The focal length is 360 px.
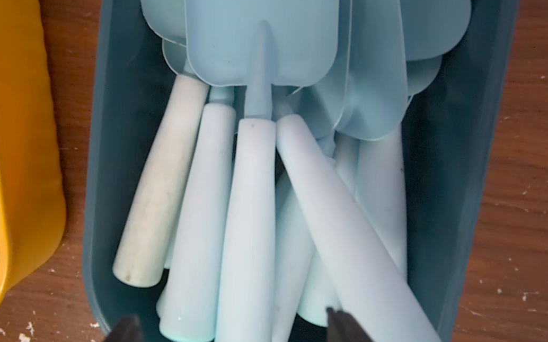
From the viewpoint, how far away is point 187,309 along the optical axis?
0.555ft

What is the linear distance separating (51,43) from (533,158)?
30.0cm

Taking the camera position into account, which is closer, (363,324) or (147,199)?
(363,324)

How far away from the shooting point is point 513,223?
0.741ft

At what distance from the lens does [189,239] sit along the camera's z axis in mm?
171

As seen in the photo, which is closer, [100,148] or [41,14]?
[100,148]

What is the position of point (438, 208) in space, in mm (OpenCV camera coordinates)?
(70, 14, 175)

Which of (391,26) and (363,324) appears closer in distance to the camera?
(363,324)

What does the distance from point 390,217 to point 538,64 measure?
117mm

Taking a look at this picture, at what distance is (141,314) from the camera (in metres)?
0.195

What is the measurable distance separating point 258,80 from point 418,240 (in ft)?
0.339

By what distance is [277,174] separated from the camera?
0.186 m

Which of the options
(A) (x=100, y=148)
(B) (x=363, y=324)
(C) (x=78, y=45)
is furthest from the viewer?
(C) (x=78, y=45)

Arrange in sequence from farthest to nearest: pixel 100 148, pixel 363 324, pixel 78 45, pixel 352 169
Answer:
pixel 78 45
pixel 352 169
pixel 100 148
pixel 363 324

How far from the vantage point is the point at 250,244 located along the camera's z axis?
16.2cm

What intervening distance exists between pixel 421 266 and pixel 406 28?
0.335ft

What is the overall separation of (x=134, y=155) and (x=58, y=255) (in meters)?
0.117

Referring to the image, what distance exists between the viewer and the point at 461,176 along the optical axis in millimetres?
161

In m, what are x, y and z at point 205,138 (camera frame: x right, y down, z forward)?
(-0.035, -0.016, 0.175)

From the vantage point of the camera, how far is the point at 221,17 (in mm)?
163

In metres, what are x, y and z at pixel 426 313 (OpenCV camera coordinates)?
(0.063, 0.055, 0.173)

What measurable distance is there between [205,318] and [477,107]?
0.142 m

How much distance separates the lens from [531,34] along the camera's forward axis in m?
0.212
